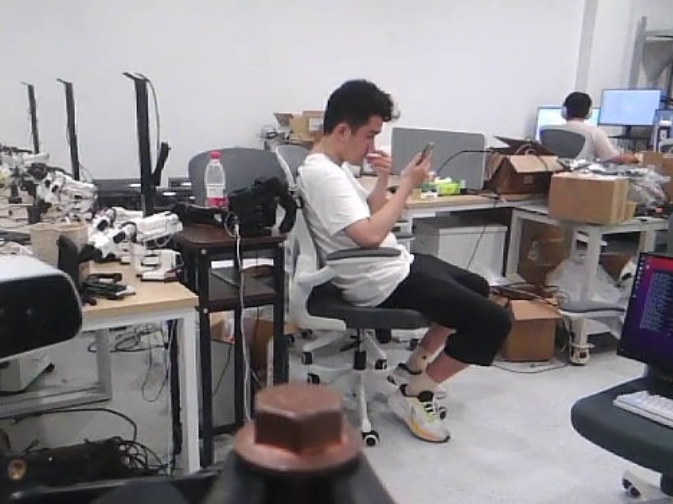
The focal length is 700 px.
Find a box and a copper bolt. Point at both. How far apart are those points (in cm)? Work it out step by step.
Box: at (591, 198), depth ≈ 305.0 cm
Copper bolt: at (298, 431), depth ≈ 11.3 cm
Gap across the image ≈ 136.5 cm
Depth gap = 305.0 − 11.3 = 293.7 cm
Total distance = √(gap across the image² + depth gap²) = √(136.5² + 293.7²) = 323.9 cm
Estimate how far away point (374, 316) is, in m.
2.464
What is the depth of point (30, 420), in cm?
262.6
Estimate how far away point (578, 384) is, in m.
3.022
